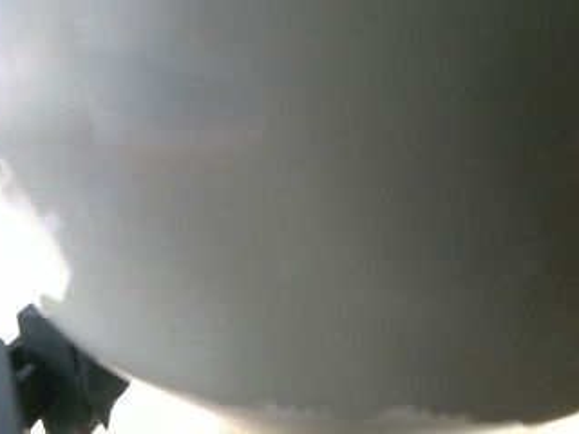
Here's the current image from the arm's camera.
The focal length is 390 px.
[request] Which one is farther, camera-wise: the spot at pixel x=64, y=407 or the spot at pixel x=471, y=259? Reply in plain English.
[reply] Looking at the spot at pixel x=64, y=407 and the spot at pixel x=471, y=259, the one further back is the spot at pixel x=64, y=407.
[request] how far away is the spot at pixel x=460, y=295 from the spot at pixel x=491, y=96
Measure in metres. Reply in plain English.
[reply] Straight-line distance, the spot at pixel x=491, y=96 to the spot at pixel x=460, y=295: 0.023 m.
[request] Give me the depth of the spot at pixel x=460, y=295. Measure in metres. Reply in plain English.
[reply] As far as I can tell, the spot at pixel x=460, y=295 is 0.047 m from the camera.
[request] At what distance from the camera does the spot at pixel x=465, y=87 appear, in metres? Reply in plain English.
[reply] The camera's distance to the spot at pixel x=465, y=87 comes out to 0.040 m.
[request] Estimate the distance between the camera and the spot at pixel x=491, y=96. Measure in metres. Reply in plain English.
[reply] Along the camera's viewing axis, the spot at pixel x=491, y=96 is 0.040 m out.
